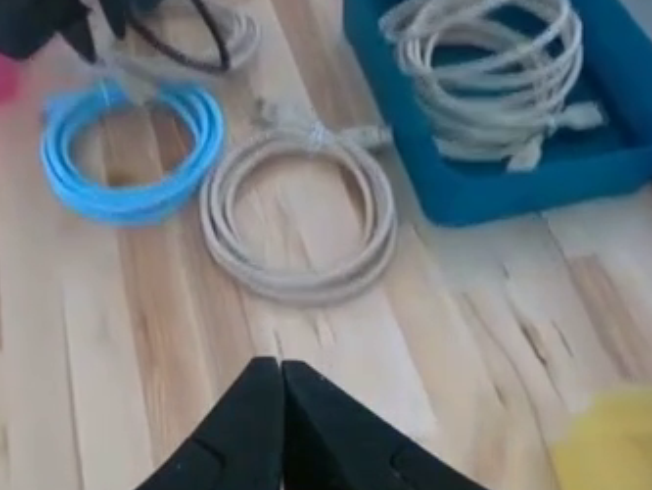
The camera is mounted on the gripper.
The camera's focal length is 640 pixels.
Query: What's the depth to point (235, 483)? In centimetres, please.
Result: Around 6.1 cm.
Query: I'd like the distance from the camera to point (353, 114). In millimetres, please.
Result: Around 538 mm.
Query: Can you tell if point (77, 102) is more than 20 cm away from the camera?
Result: Yes.
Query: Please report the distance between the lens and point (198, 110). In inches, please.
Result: Around 19.7 in.
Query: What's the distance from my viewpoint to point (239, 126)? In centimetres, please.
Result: Around 52.0 cm.
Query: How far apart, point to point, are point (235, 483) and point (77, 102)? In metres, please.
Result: Around 0.496 m.
